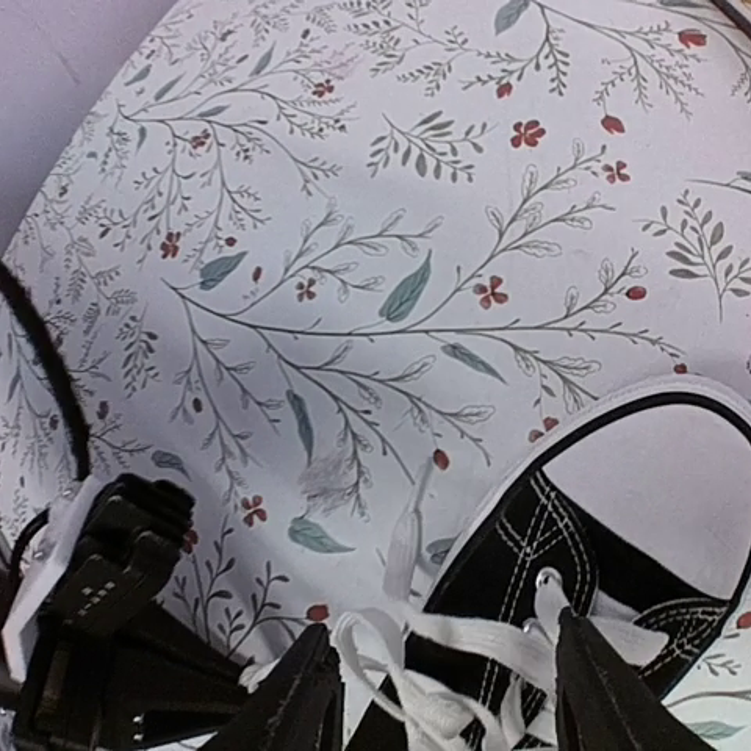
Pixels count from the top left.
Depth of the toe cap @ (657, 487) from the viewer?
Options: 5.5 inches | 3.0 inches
5.5 inches
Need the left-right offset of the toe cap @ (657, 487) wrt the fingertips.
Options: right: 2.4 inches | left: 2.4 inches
right: 2.4 inches
